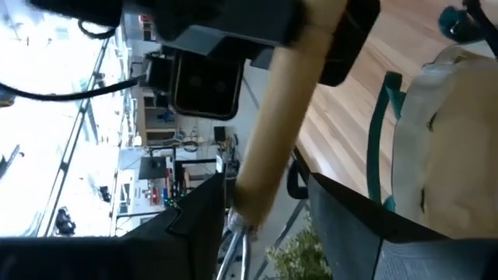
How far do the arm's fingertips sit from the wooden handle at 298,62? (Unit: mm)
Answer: about 53 mm
